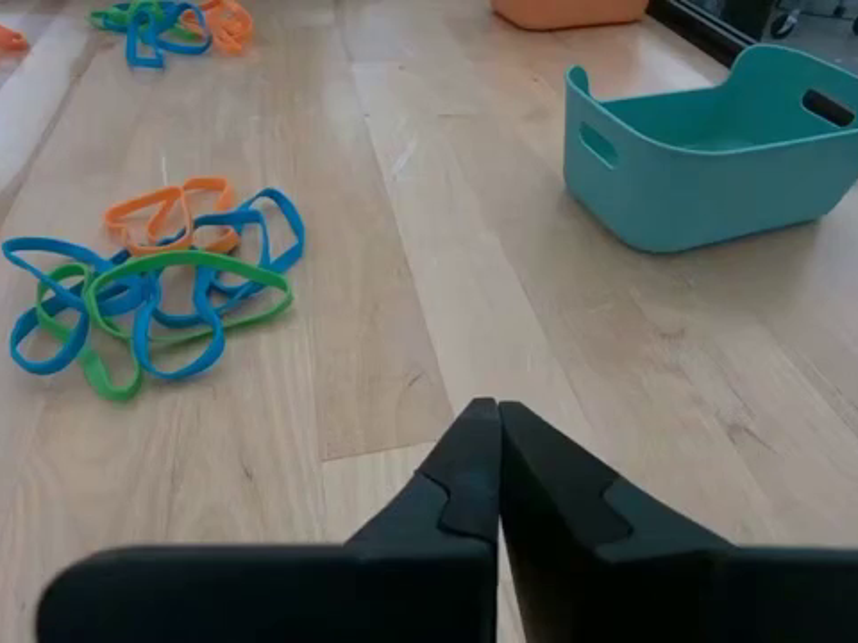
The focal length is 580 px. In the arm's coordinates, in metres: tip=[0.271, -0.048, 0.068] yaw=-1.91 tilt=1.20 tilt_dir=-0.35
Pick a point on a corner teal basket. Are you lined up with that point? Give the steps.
Corner teal basket: pixel (705, 167)
Spot straight below the gripper: (480, 595)
Offset right in the picture ≈ 0.095 m
Offset up in the picture ≈ 0.147 m
Picture right, in the arm's axes = (cos(yaw), sin(yaw)) = (cos(-1.91), sin(-1.91)) = (-0.333, -0.943)
Picture up, in the arm's axes = (-sin(yaw), cos(yaw)) = (0.943, -0.333)
Move = offset right × picture right + offset up × picture up = 0.095 × (-0.333, -0.943) + 0.147 × (0.943, -0.333) = (0.107, -0.139) m
New position = tip + move = (0.271, -0.048) + (0.107, -0.139) = (0.378, -0.187) m
Length of the move = √(0.107² + (-0.139)²) = 0.175 m
Lined up (within 0.02 m)? 0.175 ≥ 0.02, so no
